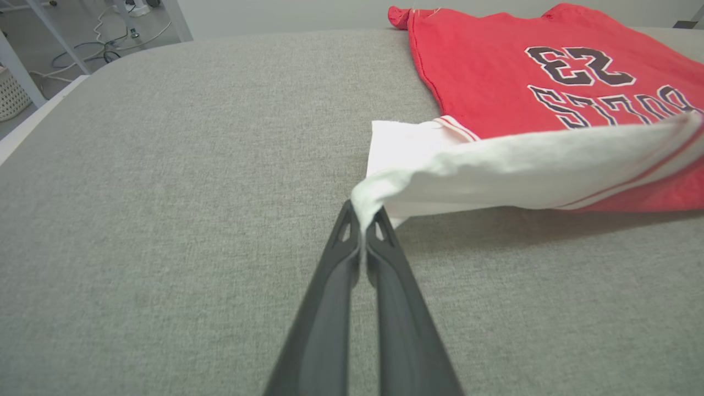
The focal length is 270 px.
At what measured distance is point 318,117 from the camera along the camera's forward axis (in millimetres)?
219

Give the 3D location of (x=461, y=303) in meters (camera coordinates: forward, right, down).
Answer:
(0.139, 0.057, 0.060)

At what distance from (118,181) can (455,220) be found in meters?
0.234

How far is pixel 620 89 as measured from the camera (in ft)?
0.753

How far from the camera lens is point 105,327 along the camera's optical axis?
0.132 meters

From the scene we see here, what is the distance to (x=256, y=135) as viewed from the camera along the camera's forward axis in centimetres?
20.9

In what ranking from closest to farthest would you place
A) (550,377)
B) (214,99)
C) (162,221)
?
(550,377), (162,221), (214,99)

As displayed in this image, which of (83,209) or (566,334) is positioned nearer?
(566,334)

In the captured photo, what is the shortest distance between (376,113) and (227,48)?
221mm

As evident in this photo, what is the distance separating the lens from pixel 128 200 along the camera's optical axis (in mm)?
177

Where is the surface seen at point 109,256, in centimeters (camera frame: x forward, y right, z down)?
(15.4, -14.4, 4.0)

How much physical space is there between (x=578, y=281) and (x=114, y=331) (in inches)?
9.75

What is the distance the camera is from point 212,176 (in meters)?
0.186

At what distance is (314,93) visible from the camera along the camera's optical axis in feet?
0.788

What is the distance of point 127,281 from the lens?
5.71 inches

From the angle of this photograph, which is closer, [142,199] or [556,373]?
[556,373]

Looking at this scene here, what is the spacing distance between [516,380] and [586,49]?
33.3 centimetres

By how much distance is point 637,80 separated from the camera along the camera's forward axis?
0.240 m

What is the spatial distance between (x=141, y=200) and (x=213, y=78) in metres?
0.147

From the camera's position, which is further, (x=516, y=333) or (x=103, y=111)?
(x=103, y=111)

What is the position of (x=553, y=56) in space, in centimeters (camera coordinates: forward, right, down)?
(26.7, 20.6, -13.6)

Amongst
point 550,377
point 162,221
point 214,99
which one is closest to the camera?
point 550,377

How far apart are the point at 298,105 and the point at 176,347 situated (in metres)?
0.186
